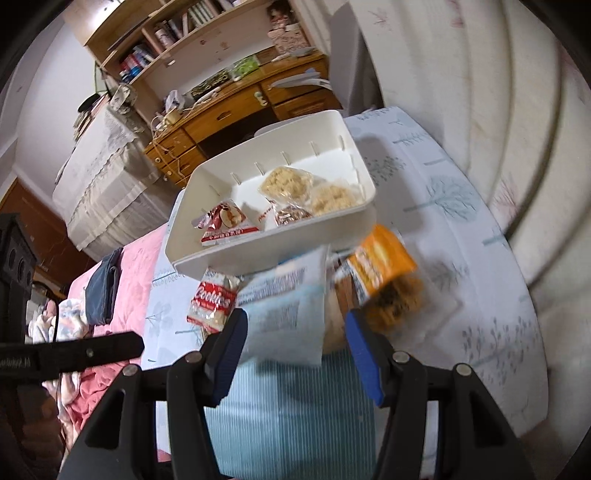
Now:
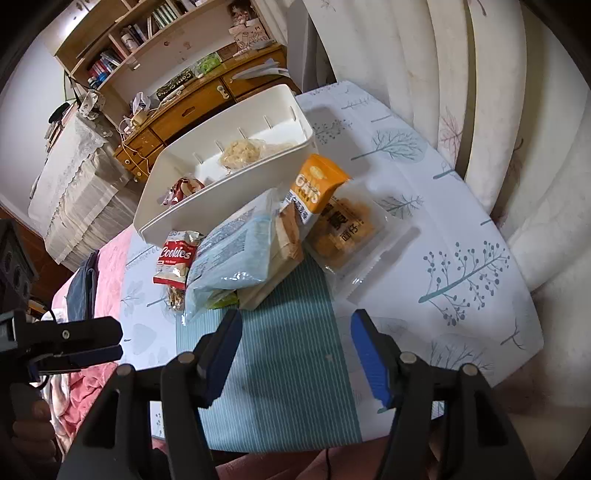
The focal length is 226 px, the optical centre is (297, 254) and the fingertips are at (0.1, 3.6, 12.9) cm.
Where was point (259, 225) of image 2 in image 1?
[312, 299]
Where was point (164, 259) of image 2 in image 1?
[201, 301]
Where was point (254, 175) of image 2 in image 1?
[306, 231]
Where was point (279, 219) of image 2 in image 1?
[334, 293]
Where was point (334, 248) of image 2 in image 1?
[383, 322]
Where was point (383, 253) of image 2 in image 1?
[428, 331]
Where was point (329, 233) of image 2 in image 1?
[380, 307]
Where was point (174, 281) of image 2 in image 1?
[211, 327]
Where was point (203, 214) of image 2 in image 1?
[245, 257]
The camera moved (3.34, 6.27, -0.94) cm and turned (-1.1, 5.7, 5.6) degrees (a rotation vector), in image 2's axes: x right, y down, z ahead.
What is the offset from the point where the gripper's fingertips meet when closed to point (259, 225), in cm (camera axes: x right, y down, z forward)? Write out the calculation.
Same point in image 1: (312, 299)
Lens distortion: small
Corrected for the turn = (312, 299) rotated by (1.1, -5.7, -5.6) degrees = (294, 294)
Parallax in y = 294 - 225 = 69 px
Pixels from centre = 294 - 254 = 40 px
Depth = (focal length * move down - pixels from centre * move ahead) / parallax = (226 * 6.27 - 40 * (-0.94)) / 69 = (1417.02 - (-37.6)) / 69 = 1454.62 / 69 = 21.1 cm
Right of the camera = (x - centre x) * depth / focal length = (259 - 297) * 21.1 / 226 = -3.5 cm
Down from the camera = (y - centre y) * depth / focal length = (225 - 254) * 21.1 / 226 = -2.7 cm
Offset = (right, down, depth) - fingertips = (-3.5, -2.7, 21.1) - (0.1, 3.6, 12.9) = (-3.6, -6.3, 8.2) cm
Would the fingertips close on that exact spot? no
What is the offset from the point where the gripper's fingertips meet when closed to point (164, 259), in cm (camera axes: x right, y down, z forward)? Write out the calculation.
Same point in image 1: (201, 301)
Lens distortion: too large to triangulate
Depth by eye ≈ 26.9 cm
Right of the camera ≈ -17.9 cm
Down from the camera ≈ 0.8 cm
Offset = (right, down, depth) - fingertips = (-17.9, 0.8, 26.9) - (0.1, 3.6, 12.9) = (-18.0, -2.8, 14.0) cm
Would the fingertips close on that exact spot? no
